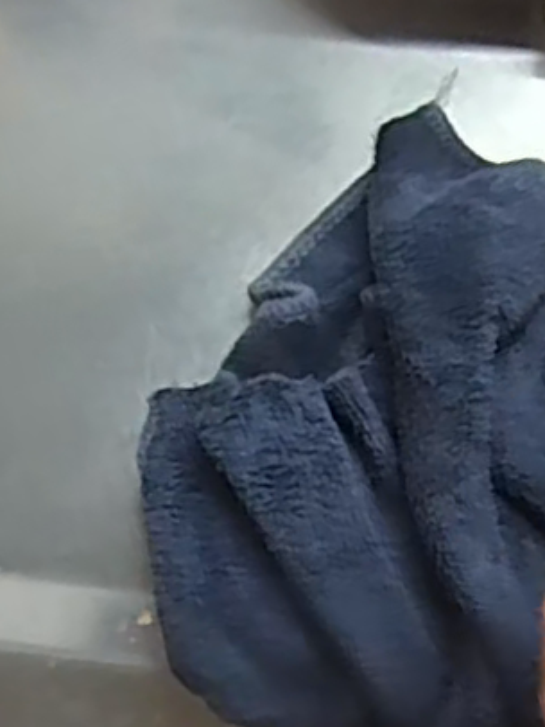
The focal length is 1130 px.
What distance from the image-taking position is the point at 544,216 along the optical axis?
294 mm

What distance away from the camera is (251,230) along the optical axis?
1.127 feet

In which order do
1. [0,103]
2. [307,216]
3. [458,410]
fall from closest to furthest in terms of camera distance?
1. [458,410]
2. [307,216]
3. [0,103]

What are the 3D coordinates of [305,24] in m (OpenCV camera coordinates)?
(0.011, -0.106, 0.367)

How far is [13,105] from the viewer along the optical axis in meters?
0.379

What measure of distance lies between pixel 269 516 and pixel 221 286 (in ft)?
0.314

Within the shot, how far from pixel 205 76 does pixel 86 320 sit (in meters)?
0.088

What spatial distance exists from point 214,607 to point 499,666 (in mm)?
69

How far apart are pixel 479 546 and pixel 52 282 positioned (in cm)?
16.1

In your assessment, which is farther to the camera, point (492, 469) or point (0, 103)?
point (0, 103)

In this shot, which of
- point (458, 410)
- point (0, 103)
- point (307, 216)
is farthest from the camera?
point (0, 103)

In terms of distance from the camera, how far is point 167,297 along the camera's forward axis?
341mm

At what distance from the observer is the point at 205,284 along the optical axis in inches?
13.36

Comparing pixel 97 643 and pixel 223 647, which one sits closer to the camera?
pixel 223 647

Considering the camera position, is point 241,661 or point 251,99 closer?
point 241,661

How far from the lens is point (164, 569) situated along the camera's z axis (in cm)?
27.3

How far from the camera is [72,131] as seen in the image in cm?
37.0

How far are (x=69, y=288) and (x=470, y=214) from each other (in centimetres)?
12.7

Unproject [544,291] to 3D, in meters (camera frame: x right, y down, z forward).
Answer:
(0.069, -0.018, 0.283)

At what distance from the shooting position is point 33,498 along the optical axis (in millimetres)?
327

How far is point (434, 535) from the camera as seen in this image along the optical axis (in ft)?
0.845

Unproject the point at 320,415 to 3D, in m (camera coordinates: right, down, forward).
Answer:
(0.012, 0.013, 0.272)

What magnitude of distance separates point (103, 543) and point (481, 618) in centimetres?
11.3
